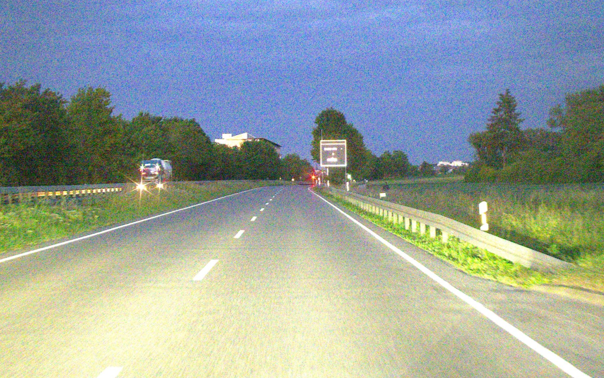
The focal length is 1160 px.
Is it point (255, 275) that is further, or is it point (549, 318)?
point (255, 275)

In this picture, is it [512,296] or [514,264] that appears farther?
[514,264]

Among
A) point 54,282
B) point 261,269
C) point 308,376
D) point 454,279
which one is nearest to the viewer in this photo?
point 308,376

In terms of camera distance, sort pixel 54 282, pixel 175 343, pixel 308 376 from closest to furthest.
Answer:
pixel 308 376
pixel 175 343
pixel 54 282

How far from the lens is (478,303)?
45.3 ft

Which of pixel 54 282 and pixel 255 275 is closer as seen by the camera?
pixel 54 282

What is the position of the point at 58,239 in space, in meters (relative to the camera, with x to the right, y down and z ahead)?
(-5.46, 1.12, 26.02)

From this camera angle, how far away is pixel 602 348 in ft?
33.9

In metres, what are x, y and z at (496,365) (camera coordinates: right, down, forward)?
(1.58, 1.42, 9.41)

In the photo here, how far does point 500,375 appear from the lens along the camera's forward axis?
8.89 metres

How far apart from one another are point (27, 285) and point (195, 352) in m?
6.41

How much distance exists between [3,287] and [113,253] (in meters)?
6.57

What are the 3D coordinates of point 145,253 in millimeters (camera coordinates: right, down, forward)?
(-2955, 1208, 21866)

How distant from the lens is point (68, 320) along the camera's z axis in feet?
39.0

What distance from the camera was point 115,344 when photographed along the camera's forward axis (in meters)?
10.4

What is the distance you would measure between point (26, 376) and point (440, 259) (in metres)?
13.2

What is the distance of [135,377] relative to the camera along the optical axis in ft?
28.6

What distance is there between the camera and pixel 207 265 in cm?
1947

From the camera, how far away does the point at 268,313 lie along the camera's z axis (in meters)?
12.8

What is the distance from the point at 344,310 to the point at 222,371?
14.1 feet

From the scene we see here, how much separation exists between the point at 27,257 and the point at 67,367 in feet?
39.0

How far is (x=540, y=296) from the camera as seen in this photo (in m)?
14.7

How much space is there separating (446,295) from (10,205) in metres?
16.7
